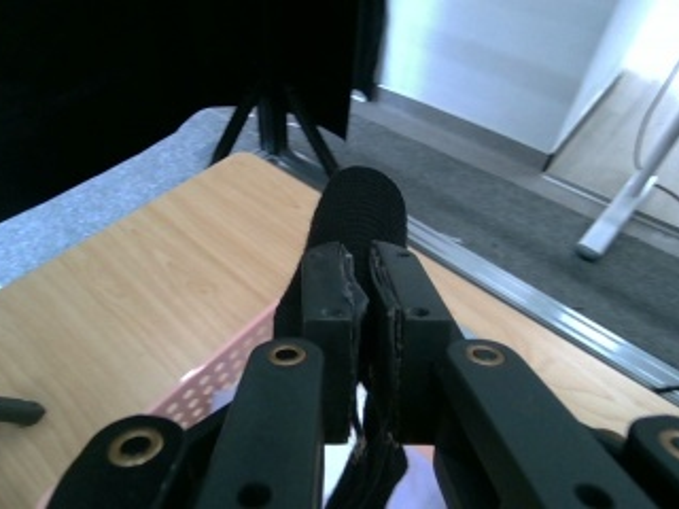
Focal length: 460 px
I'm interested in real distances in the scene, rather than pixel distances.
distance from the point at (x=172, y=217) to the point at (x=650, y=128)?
That's roughly 6.3 feet.
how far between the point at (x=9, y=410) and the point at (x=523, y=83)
Straight line: 5.2 feet.
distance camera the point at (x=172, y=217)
1.8 feet, roughly.
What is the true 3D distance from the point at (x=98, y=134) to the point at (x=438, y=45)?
Around 3.8 feet.
